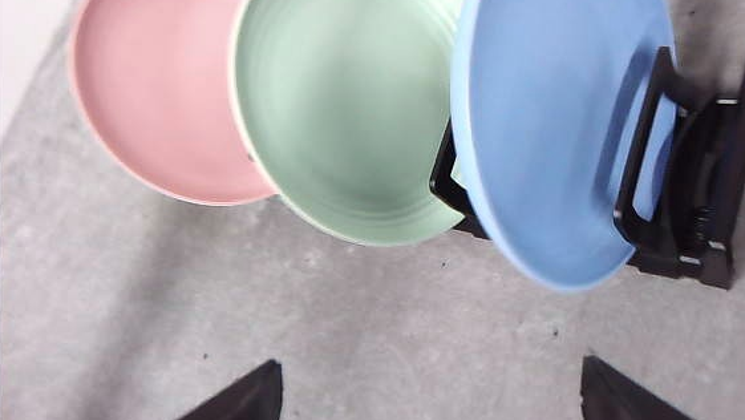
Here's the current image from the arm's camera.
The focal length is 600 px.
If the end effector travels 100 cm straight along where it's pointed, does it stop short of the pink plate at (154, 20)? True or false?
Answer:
False
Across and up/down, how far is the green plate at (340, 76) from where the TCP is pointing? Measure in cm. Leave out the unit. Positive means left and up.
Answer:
(5.8, 2.7)
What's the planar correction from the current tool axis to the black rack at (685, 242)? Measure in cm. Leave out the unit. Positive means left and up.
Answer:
(-14.9, -5.8)
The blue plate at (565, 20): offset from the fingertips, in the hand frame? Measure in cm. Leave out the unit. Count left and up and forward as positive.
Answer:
(-7.3, 6.3, 23.8)
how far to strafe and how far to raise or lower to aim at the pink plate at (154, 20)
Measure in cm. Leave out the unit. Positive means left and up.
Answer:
(21.3, 5.8)
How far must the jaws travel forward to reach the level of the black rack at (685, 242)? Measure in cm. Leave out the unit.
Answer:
21.9
